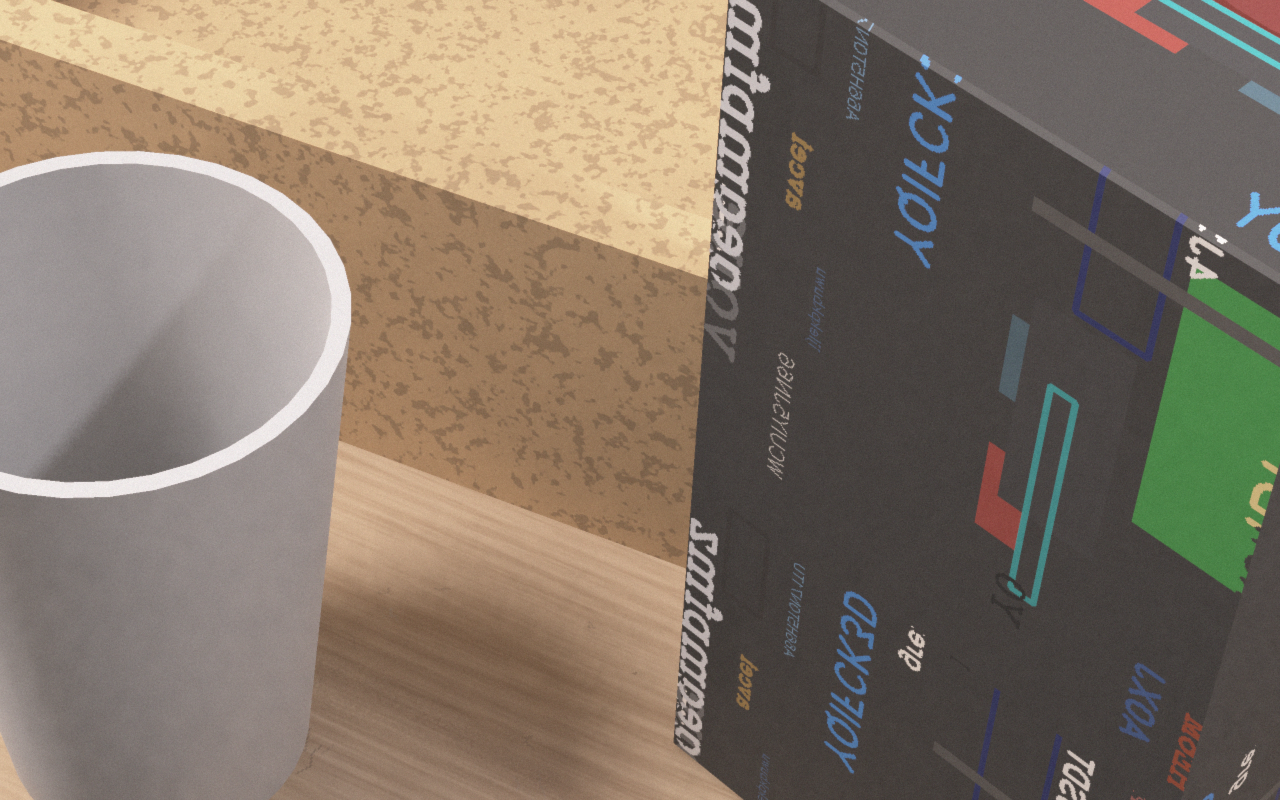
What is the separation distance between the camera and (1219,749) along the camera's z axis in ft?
1.315

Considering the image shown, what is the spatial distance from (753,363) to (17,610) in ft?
0.387

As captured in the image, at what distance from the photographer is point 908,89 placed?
14.36 inches

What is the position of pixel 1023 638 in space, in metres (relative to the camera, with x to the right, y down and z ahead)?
(0.055, 0.034, 0.408)

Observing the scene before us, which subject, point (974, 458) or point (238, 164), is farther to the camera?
point (238, 164)

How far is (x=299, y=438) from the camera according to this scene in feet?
1.376

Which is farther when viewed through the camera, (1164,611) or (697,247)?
(697,247)

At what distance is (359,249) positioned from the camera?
1.673 feet

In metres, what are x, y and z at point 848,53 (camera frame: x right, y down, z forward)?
(0.027, -0.045, 0.370)

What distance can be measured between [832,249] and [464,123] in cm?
23.2

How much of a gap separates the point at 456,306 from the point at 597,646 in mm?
67

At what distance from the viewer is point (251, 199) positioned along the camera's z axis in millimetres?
449

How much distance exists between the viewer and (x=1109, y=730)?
40.4 cm

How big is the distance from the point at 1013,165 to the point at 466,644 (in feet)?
0.630

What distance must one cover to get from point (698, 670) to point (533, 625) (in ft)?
0.159

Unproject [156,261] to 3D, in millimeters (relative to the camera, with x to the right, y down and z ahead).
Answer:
(-79, -23, 465)

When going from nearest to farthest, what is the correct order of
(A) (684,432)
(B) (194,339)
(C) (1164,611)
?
1. (C) (1164,611)
2. (B) (194,339)
3. (A) (684,432)

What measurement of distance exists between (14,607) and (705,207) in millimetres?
212

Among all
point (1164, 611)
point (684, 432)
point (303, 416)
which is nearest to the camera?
point (1164, 611)

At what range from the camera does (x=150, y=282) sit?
468 mm

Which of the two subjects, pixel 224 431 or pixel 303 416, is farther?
pixel 224 431

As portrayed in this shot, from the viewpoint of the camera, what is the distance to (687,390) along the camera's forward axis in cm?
49.8

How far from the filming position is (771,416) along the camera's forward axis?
426 mm
